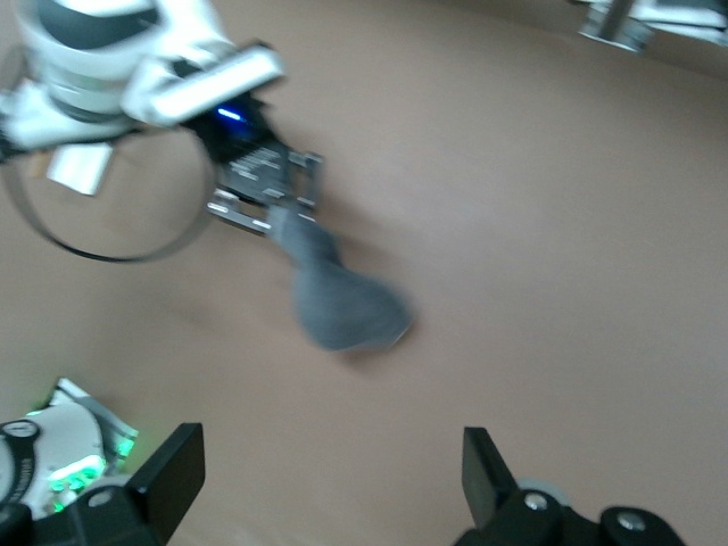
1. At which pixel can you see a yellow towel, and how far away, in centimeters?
not found
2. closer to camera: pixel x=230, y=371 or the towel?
towel
